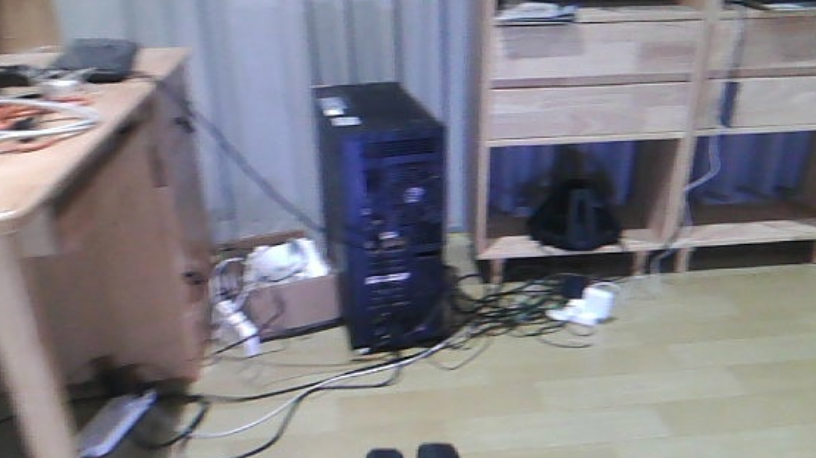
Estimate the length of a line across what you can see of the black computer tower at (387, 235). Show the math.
True span ≈ 73.9 cm
Endpoints: (376, 84), (396, 347)
Span in the image = √((396 − 376)² + (347 − 84)²) = 264 px
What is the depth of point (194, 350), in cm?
177.8
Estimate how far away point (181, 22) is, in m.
2.105
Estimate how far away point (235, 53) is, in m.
2.161
